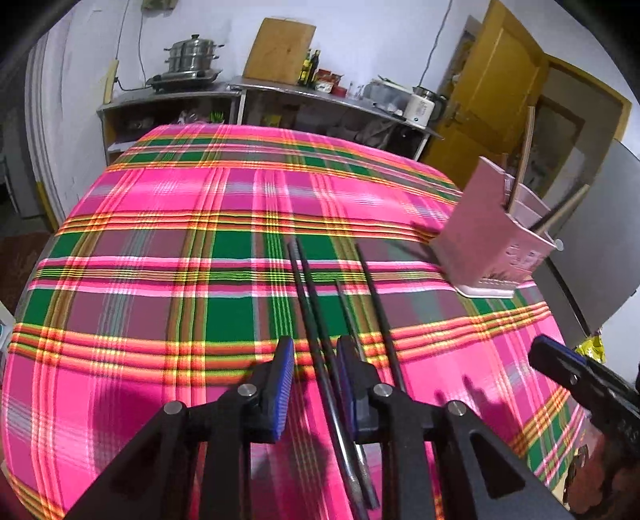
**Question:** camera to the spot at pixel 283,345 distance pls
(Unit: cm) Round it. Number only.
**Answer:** 11

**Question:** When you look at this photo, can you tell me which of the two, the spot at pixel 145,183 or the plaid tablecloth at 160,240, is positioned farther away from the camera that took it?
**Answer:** spot at pixel 145,183

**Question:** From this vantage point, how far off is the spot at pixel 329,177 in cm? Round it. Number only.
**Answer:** 34

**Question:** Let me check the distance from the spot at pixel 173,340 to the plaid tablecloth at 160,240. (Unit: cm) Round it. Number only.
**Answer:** 10

